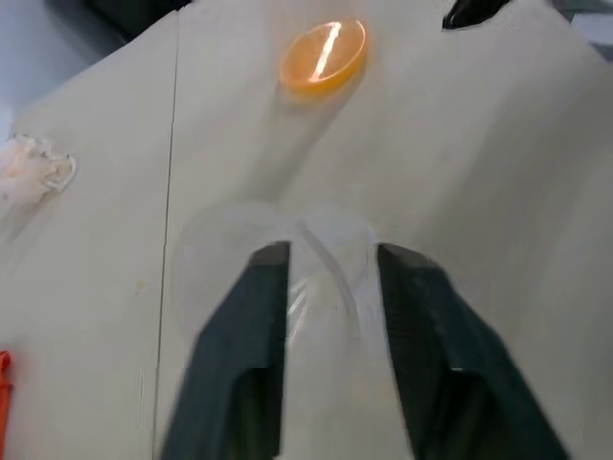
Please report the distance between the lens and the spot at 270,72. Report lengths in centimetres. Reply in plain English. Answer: The estimated depth of the spot at 270,72 from the camera is 41.9 cm.
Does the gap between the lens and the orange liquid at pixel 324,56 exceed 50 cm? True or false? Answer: False
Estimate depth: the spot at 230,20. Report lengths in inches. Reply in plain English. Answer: Measured from the camera, the spot at 230,20 is 20.8 in away.
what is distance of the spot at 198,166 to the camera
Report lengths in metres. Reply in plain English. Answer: The spot at 198,166 lies at roughly 0.390 m from the camera.
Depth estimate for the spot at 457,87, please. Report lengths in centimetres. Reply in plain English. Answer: Seen from the camera, the spot at 457,87 lies at a depth of 29.7 cm.
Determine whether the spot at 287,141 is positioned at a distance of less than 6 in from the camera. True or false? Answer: False
